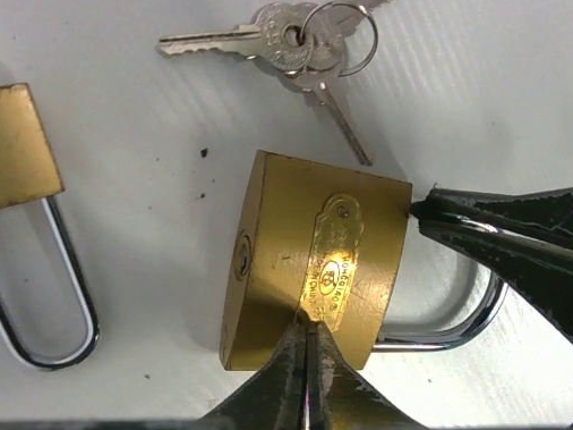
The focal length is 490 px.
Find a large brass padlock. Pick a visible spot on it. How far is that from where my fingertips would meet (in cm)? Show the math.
Where the fingertips would meet: at (306, 331), depth ≈ 14.9 cm
Large brass padlock: at (321, 237), depth ≈ 14.3 cm
Ahead = object depth − fingertip depth = 14.3 − 14.9 = -0.6 cm
Right of the fingertips ≈ 0.4 cm
Down from the fingertips ≈ -2.8 cm
Straight-line distance = √(ahead² + right² + down²) = √((-0.6)² + 0.4² + (-2.8)²) = 2.9 cm
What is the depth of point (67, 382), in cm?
14.0
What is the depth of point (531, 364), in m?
0.223
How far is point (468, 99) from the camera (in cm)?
17.6
